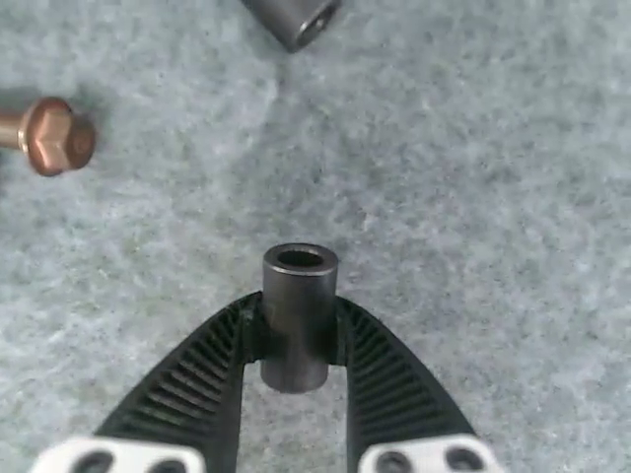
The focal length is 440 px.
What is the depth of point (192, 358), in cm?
9.8
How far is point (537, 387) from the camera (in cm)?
14.1
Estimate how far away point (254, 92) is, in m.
0.123
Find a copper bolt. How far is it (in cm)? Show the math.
Pixel: (57, 138)
Opposite edges: (35, 103), (59, 173)
Apparent span = √((59 − 35)² + (173 − 103)²) = 74 px
True span ≈ 1.8 cm
Depth = focal length × true span ÷ apparent span = 440 × 1.8 ÷ 74 = 10.7 cm
